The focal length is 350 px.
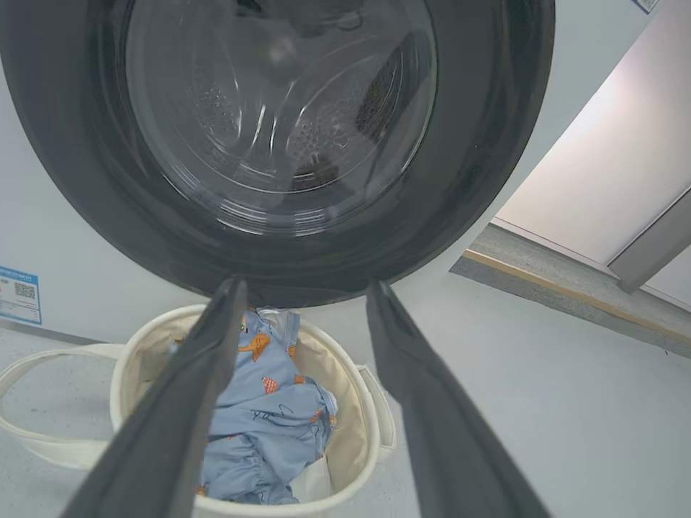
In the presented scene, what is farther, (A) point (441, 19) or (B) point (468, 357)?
(B) point (468, 357)

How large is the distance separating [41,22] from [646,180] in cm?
185.6

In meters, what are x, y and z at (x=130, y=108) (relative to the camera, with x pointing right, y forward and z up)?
(-0.215, 0.331, 0.151)

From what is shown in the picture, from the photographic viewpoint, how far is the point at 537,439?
85.8 centimetres

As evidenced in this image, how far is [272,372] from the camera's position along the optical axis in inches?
16.54

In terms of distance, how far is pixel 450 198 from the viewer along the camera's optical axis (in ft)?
1.314

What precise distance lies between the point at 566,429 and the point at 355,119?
967mm

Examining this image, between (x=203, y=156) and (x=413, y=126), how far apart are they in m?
0.235

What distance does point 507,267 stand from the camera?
140.6 centimetres

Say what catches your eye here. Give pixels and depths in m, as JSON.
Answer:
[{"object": "clothes", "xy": [268, 425], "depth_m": 0.384}]

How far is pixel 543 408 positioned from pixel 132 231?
1035mm

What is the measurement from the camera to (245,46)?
330mm

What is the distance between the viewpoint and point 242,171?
0.413 metres

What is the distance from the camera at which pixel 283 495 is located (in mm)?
372

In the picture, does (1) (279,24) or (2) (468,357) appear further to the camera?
(2) (468,357)

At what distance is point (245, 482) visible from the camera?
351mm

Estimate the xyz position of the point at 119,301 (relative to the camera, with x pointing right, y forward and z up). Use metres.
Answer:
(-0.332, 0.493, -0.063)

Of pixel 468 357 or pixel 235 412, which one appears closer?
pixel 235 412
